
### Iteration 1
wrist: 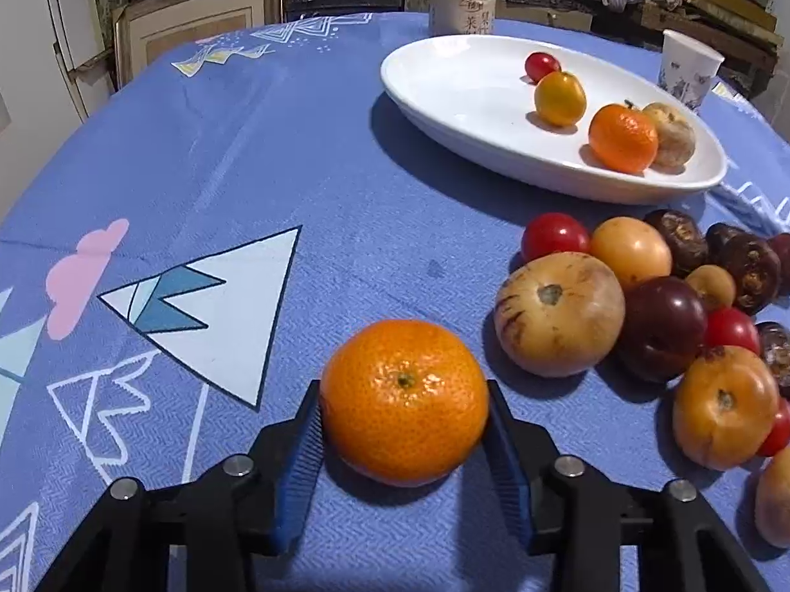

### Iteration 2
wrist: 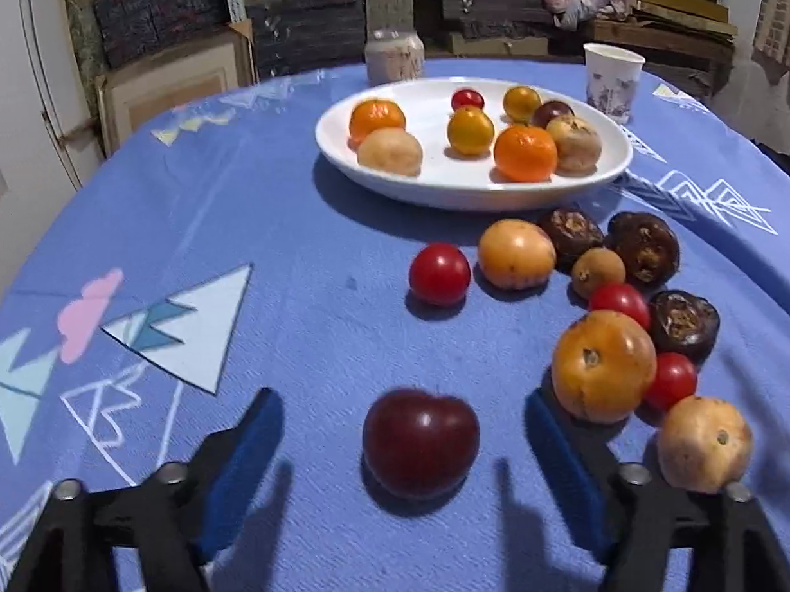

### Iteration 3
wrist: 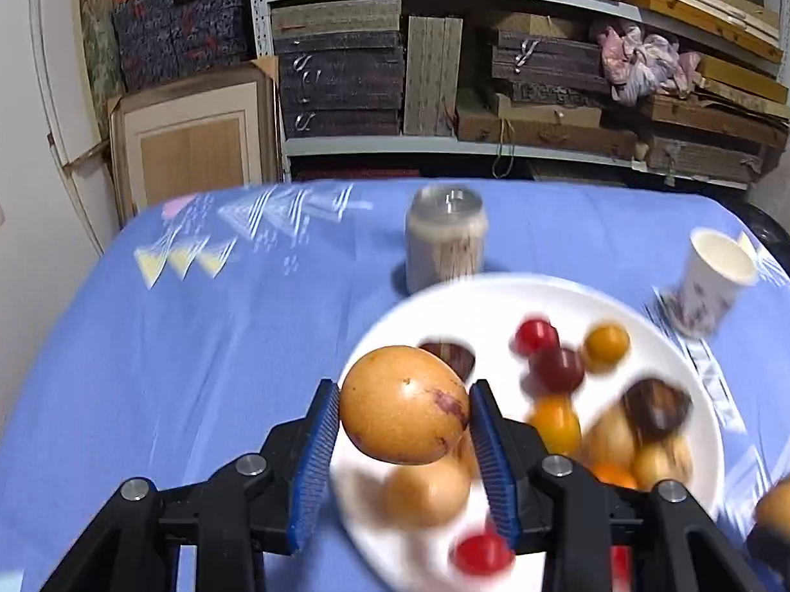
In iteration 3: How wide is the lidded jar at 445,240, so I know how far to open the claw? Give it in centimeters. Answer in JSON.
{"estimate_cm": 6.1}
